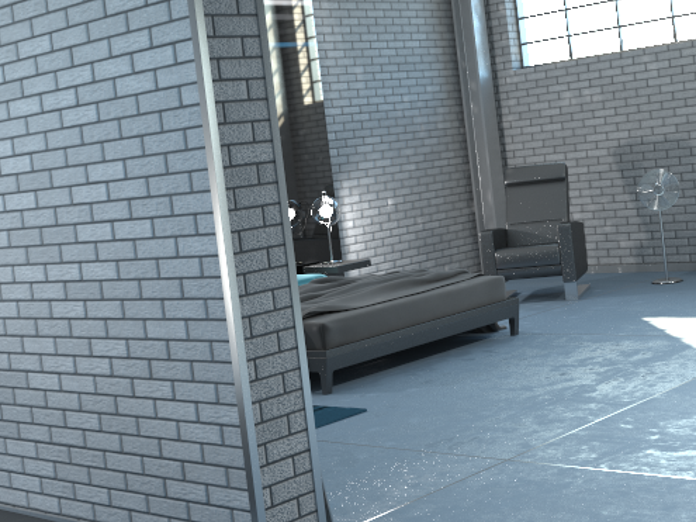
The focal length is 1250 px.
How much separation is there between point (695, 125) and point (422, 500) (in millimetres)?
6845

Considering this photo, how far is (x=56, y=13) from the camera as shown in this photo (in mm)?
4569

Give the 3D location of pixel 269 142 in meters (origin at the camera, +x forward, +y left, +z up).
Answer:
(4.26, 0.27, 0.40)

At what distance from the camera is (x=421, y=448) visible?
18.8 feet

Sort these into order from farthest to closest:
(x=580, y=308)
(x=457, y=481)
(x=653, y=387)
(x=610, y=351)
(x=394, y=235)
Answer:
(x=394, y=235)
(x=580, y=308)
(x=610, y=351)
(x=653, y=387)
(x=457, y=481)

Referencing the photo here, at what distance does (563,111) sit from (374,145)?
1863 millimetres

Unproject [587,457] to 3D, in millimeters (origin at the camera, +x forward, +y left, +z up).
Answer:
(5219, -995, -817)

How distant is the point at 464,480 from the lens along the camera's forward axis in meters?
5.10

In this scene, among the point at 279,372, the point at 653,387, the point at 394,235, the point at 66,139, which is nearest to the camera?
the point at 279,372

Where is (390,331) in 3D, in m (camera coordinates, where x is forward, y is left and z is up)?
(7.71, -0.26, -0.43)

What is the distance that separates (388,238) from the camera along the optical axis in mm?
11414

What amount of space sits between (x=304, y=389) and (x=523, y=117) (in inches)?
319

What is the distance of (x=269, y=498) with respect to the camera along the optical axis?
4.22m

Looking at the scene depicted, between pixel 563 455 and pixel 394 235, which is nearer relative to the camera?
pixel 563 455

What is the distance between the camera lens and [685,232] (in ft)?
36.2

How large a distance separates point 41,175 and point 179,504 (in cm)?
136

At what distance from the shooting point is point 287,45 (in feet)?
34.0

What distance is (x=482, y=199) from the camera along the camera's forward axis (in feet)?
40.1

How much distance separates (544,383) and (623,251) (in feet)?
16.1

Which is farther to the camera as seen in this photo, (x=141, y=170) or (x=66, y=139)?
(x=66, y=139)

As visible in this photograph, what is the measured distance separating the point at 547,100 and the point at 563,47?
1.77 feet

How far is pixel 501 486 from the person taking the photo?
496 cm

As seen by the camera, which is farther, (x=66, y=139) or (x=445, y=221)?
(x=445, y=221)
